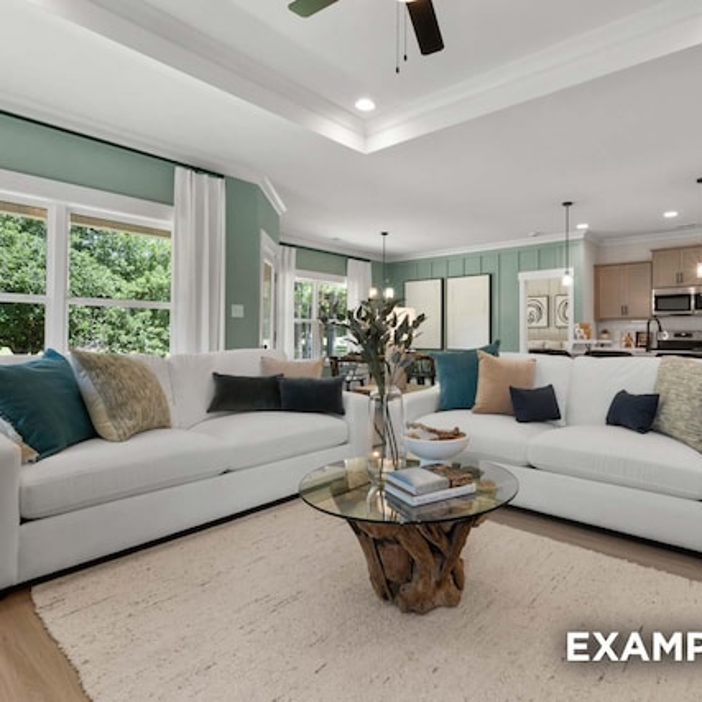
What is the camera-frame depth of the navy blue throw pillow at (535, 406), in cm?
309.0
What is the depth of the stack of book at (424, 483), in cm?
169.0
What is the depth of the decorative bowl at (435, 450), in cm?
204.2
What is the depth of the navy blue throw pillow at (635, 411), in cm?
271.6
